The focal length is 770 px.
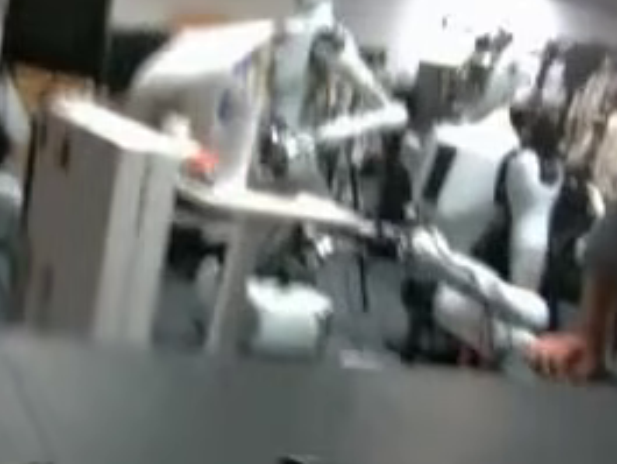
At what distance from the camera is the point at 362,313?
4067 mm

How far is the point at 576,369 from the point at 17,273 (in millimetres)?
1372

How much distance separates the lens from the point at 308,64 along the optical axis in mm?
2971

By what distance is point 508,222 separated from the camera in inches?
83.31

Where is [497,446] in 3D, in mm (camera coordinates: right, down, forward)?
(145, 170, 637)

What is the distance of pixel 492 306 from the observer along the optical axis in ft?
6.430

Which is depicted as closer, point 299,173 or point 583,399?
point 583,399

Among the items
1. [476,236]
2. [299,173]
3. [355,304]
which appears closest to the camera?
[476,236]

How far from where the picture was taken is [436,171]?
2227 mm

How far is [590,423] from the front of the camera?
758 millimetres

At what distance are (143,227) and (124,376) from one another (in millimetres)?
796

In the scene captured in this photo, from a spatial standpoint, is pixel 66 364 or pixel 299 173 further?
pixel 299 173

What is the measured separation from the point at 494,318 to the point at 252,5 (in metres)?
5.718

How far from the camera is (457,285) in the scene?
6.229 feet

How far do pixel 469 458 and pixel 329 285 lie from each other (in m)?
3.694

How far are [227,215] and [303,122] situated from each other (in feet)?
4.913

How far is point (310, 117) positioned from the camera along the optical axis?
120.83 inches

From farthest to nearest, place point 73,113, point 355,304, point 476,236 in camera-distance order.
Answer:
point 355,304 → point 476,236 → point 73,113

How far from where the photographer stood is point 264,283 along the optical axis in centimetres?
311.8

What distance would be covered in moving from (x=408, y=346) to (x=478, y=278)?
2.193 ft

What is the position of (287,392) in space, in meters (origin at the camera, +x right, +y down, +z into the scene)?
(-0.018, 0.130, 0.622)

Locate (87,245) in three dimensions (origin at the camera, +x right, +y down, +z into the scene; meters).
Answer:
(-0.419, 0.024, 1.407)
